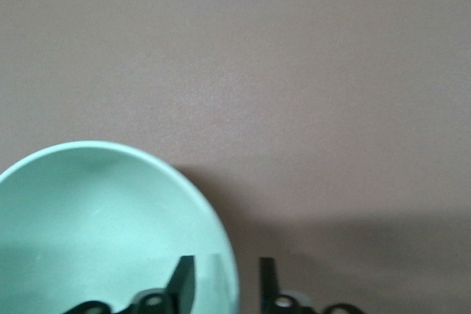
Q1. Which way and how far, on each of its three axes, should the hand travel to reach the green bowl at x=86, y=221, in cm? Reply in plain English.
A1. Expressed in the hand's own frame, the displacement to the green bowl at x=86, y=221 is 8.4 centimetres to the left, 1.9 centimetres up and 3.0 centimetres forward.

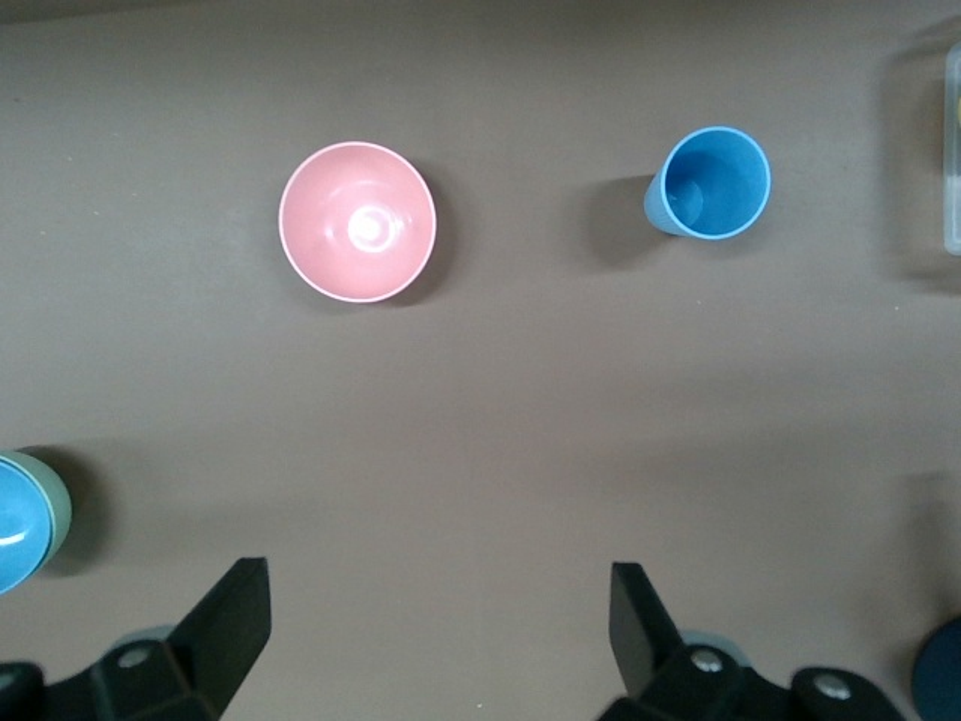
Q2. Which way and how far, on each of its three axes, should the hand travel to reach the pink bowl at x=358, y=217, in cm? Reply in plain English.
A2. Expressed in the hand's own frame, the displacement to the pink bowl at x=358, y=217 is 10.2 centimetres to the left, 15.0 centimetres up and 39.4 centimetres forward.

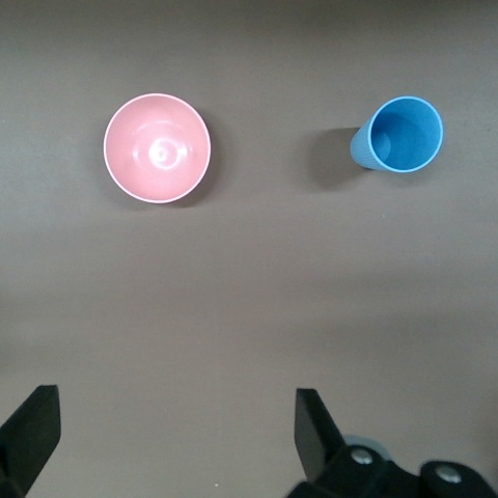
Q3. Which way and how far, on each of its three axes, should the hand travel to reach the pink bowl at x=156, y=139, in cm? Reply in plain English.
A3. Expressed in the hand's own frame, the displacement to the pink bowl at x=156, y=139 is 5.6 centimetres to the left, 16.5 centimetres up and 40.1 centimetres forward.

